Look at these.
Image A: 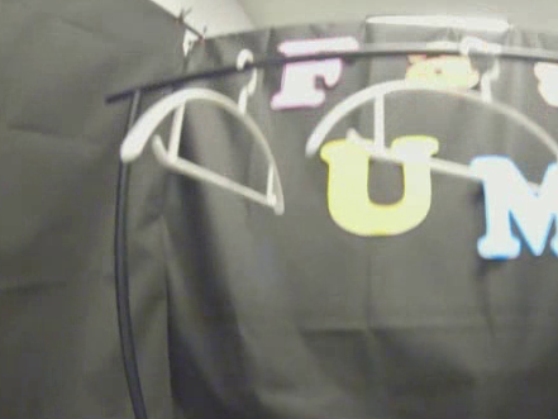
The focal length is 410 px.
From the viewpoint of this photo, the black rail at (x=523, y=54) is 0.379 m away.
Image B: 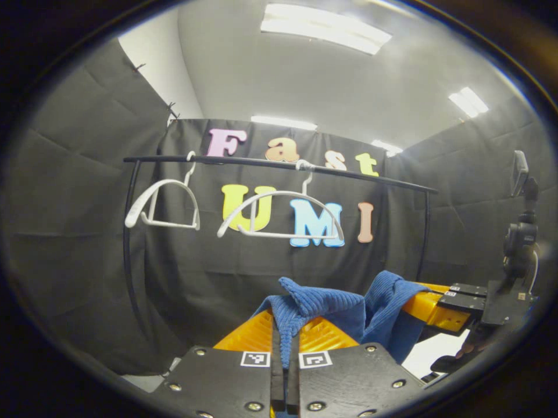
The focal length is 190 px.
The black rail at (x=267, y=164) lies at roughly 0.431 m from the camera.
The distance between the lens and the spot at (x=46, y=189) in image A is 0.937 m.
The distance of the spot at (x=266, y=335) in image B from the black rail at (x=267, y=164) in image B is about 0.402 m.
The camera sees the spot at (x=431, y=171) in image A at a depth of 1.041 m.
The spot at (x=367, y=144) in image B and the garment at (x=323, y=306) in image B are 1.563 m apart.
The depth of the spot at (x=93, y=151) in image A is 1.097 m.
